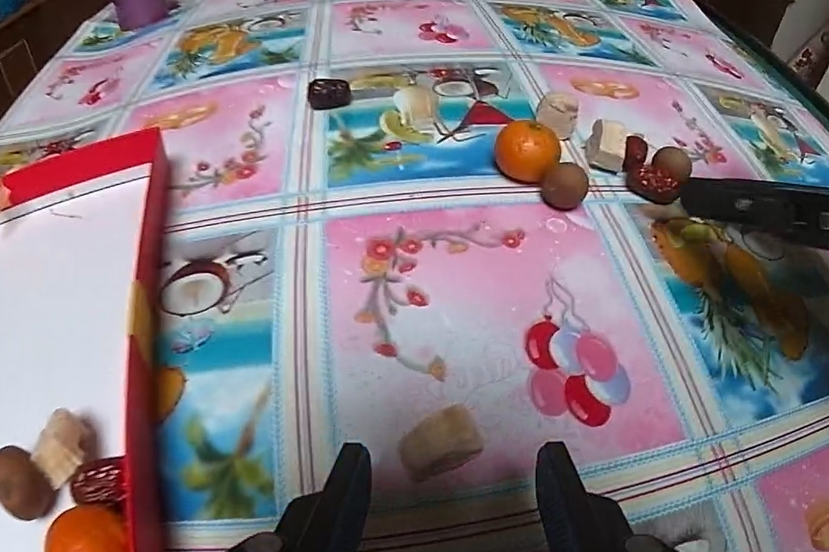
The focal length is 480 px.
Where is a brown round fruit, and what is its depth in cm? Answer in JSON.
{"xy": [565, 183], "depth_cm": 20.4}
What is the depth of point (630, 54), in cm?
33.9
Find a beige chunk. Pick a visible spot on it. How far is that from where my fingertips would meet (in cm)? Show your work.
Where the fingertips would meet: pixel (449, 462), depth ≈ 13.1 cm
Beige chunk: pixel (444, 440), depth ≈ 15.4 cm
Ahead = object depth − fingertip depth = 15.4 − 13.1 = 2.3 cm
Right of the fingertips ≈ -0.1 cm
Down from the fingertips ≈ -0.1 cm
Total distance = √(ahead² + right² + down²) = √(2.3² + (-0.1)² + (-0.1)²) = 2.3 cm
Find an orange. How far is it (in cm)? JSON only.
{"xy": [526, 148], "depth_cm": 20.8}
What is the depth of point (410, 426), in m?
0.16
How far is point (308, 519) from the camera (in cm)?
8.4
